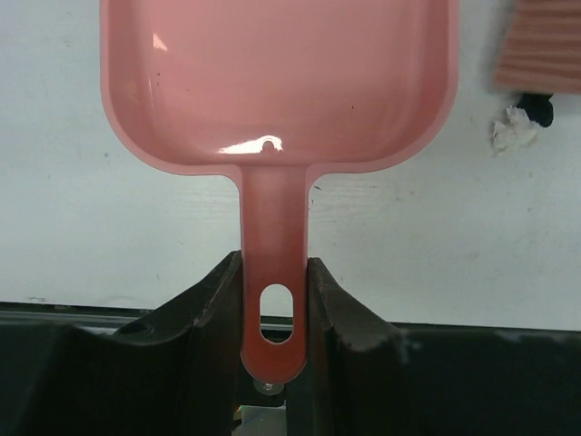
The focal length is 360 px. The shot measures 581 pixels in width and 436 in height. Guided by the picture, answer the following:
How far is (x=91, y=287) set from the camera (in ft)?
1.112

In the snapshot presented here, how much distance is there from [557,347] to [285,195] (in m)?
0.112

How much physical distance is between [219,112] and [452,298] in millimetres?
249

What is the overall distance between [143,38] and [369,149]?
104mm

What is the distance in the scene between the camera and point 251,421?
0.377 m

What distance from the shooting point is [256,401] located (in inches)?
14.17

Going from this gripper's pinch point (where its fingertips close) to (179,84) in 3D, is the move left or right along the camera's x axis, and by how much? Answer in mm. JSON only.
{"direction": "left", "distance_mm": 41}

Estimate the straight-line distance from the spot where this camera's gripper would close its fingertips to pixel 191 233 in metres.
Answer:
0.175

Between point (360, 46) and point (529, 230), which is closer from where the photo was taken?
point (360, 46)

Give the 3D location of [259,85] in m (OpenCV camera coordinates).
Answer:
(-0.013, -0.058, 0.151)

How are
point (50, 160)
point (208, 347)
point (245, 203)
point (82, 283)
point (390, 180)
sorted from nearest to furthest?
1. point (208, 347)
2. point (245, 203)
3. point (390, 180)
4. point (50, 160)
5. point (82, 283)

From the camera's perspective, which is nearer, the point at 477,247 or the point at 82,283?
the point at 477,247

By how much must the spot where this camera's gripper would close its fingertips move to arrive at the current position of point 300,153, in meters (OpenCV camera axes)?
(0.010, -0.047, 0.007)

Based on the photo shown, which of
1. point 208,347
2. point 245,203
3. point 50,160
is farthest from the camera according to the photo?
point 50,160

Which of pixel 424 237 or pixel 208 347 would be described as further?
pixel 424 237

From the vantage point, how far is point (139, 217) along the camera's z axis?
306mm

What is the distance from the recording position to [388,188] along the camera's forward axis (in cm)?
27.3

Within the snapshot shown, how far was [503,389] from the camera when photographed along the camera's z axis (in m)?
0.030

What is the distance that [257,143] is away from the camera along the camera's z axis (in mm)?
156

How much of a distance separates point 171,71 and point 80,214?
21.9cm

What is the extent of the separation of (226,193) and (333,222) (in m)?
0.089

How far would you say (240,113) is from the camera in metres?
0.153

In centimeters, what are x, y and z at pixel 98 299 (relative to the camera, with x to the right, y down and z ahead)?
(-18.4, 7.5, 34.3)

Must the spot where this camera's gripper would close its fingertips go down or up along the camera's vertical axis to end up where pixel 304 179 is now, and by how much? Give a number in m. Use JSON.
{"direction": "up", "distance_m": 0.034}

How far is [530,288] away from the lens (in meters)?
0.288

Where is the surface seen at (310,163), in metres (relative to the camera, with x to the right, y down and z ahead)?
(0.009, -0.023, 0.144)

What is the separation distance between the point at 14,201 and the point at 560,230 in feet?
1.490
